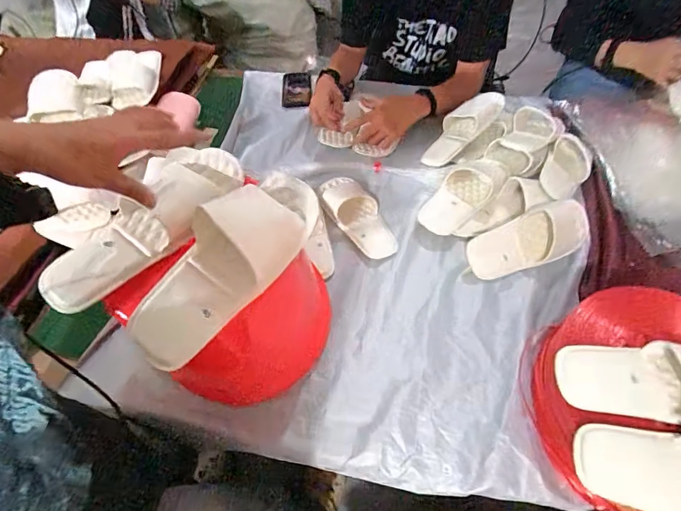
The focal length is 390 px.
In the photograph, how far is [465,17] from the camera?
37.56 inches

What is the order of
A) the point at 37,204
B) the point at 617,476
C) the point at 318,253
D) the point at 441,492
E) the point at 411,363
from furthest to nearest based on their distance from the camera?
the point at 318,253 > the point at 411,363 > the point at 441,492 > the point at 617,476 > the point at 37,204

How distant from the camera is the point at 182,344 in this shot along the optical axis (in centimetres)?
42.2

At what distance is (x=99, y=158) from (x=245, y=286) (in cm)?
19.1

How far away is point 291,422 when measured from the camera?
610mm

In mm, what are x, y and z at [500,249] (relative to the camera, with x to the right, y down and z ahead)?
(296, -12, 729)

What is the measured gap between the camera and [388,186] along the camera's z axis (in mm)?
882

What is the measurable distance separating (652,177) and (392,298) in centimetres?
62.2

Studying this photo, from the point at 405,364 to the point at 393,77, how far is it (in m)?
1.004

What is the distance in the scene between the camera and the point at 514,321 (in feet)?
2.221

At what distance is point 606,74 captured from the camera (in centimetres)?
102.3

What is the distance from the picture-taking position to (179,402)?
0.629 metres

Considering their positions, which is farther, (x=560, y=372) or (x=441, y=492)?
(x=441, y=492)

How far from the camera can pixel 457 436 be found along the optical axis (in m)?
0.579

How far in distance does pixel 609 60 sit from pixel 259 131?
2.994ft

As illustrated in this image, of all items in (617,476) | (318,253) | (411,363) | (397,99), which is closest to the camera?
(617,476)

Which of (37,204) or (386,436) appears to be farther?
(386,436)

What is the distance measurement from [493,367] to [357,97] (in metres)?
0.722

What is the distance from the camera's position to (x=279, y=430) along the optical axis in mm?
607

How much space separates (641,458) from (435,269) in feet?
1.311

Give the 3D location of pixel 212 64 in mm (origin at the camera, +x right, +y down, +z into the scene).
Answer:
(-395, -589, 1212)

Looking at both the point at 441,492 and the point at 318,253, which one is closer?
the point at 441,492

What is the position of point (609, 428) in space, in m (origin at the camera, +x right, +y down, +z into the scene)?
(0.316, 0.203, 0.461)
